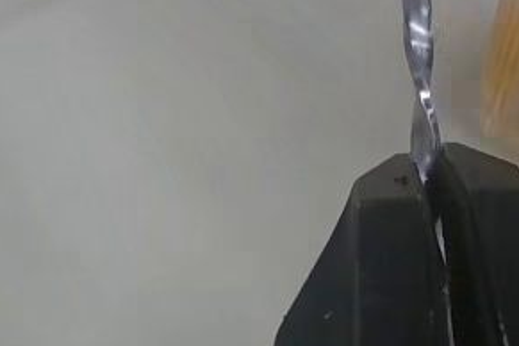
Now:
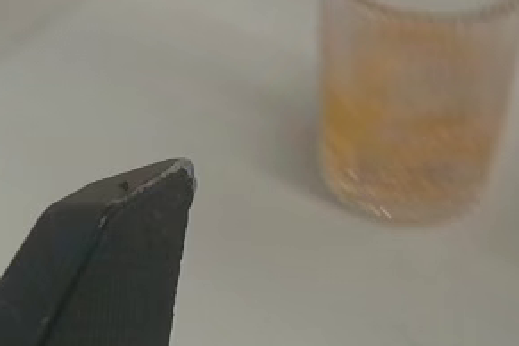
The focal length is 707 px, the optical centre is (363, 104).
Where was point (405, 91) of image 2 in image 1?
out of view
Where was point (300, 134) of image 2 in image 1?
[461, 69]
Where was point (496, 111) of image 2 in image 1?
out of view
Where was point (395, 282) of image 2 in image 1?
out of view
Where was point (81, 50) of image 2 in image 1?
out of view
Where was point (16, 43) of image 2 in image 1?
out of view
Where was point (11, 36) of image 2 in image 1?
out of view
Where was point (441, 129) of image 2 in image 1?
out of view
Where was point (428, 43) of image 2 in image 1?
out of view
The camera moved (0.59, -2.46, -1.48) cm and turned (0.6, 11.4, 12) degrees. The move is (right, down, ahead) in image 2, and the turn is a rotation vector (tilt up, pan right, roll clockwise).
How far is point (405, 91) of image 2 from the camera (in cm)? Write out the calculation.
Match in image 1: out of view, so can't triangulate
Depth ≈ 22.0 cm
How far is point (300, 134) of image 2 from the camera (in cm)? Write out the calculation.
Match in image 1: (461, 69)
Lens distortion: small
Without the rotation = (461, 69) rotated by (-0.6, -11.4, -12) degrees = (312, 72)
Shift in y = 72 − 134 = -62 px
Pixels from centre = 72 − 104 = -32 px
Depth = (focal length × move down − pixels from centre × move ahead) ÷ shift = (707 × (-2.46) − (-32) × (-1.48)) ÷ (-62) = (-1739.22 − 47.36) ÷ (-62) = -1786.58 ÷ (-62) = 28.8 cm
